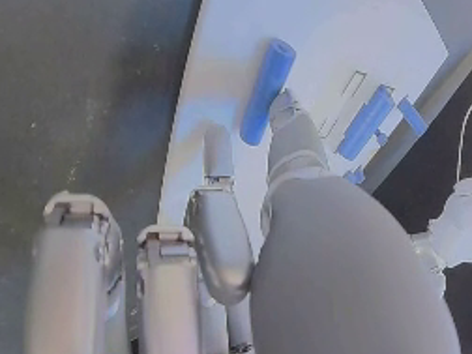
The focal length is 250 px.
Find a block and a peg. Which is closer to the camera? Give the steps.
Block: pixel (366, 120), depth ~ 20.5 cm
Peg: pixel (270, 90), depth ~ 12.7 cm
Compare the depths: 12.7 < 20.5
Closer: peg
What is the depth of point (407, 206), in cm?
75.4
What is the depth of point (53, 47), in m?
0.060
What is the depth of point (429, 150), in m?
0.686
